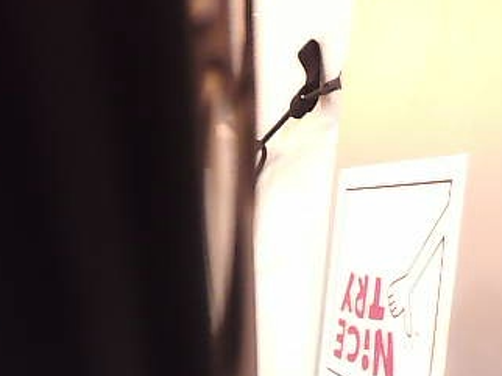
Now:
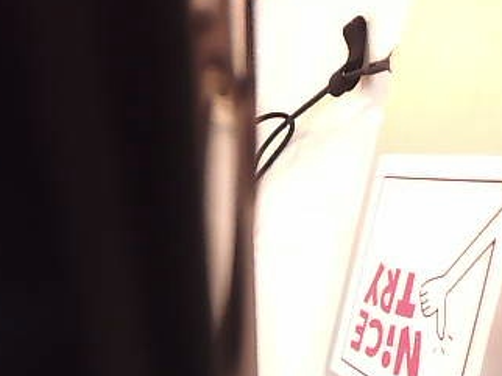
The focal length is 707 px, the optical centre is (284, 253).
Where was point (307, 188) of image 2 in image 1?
[284, 209]
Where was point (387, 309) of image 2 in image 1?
[361, 315]
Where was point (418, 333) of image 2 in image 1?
[390, 333]
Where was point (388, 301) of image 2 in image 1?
[362, 307]
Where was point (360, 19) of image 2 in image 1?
[313, 42]
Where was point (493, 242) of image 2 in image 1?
[443, 239]
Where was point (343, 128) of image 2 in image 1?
[308, 148]
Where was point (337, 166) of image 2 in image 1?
[308, 184]
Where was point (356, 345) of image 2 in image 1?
[338, 353]
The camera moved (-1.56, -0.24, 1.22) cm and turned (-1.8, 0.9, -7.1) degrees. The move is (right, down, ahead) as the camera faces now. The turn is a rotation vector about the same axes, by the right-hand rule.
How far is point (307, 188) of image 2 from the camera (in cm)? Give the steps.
In image 1: (284, 209)
Lens distortion: small
With the camera's turn undone = (284, 209) rotated by (1.8, -0.9, 7.1) degrees = (280, 186)
Parallax in x = 280 - 307 = -27 px
Pixels from centre = 280 - 284 = -4 px
Depth = (focal length * move right - pixels from centre * move ahead) / parallax = (707 * (-1.56) - (-4) * 1.22) / (-27) = (-1102.92 - (-4.88)) / (-27) = -1098.04 / (-27) = 40.7 cm
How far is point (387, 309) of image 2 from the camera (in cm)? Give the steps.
In image 1: (361, 315)
Lens distortion: small
With the camera's turn undone = (361, 315) rotated by (1.8, -0.9, 7.1) degrees = (343, 301)
Parallax in x = 343 - 387 = -44 px
Pixels from centre = 343 - 284 = 59 px
Depth = (focal length * move right - pixels from centre * move ahead) / parallax = (707 * (-1.56) - 59 * 1.22) / (-44) = (-1102.92 - 71.98) / (-44) = -1174.9 / (-44) = 26.7 cm
